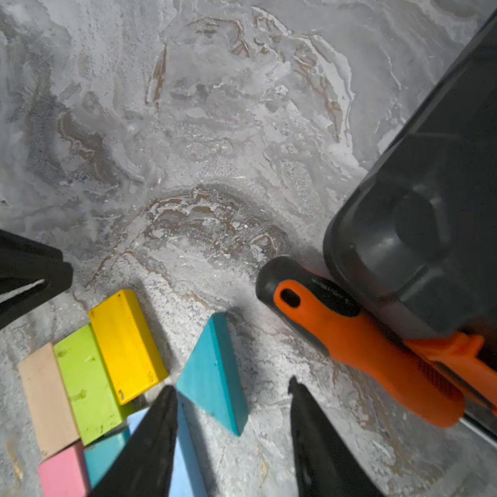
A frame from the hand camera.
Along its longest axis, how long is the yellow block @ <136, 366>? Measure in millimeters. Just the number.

58

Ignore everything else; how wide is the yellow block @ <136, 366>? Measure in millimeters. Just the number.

32

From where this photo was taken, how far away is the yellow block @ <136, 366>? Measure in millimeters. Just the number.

169

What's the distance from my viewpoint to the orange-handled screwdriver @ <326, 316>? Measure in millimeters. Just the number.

134

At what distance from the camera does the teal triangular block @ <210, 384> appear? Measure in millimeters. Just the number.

141

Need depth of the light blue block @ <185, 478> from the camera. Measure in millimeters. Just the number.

150

